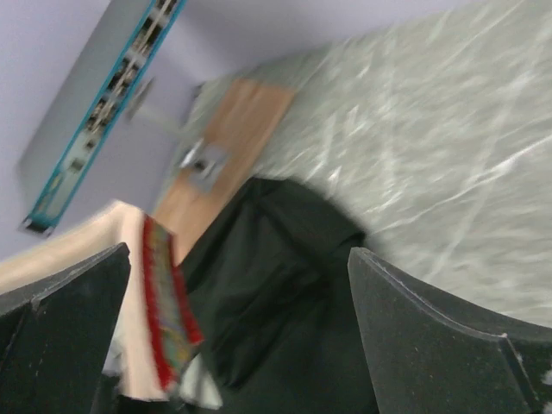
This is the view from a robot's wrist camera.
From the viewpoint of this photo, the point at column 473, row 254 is 438 mm away.
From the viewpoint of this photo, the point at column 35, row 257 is 254 mm away.
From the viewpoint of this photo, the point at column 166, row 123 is 712 mm away.
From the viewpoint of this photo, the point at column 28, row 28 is 739 mm away.
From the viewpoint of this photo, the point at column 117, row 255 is 132 mm away.
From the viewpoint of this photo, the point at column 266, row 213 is 567 mm away.
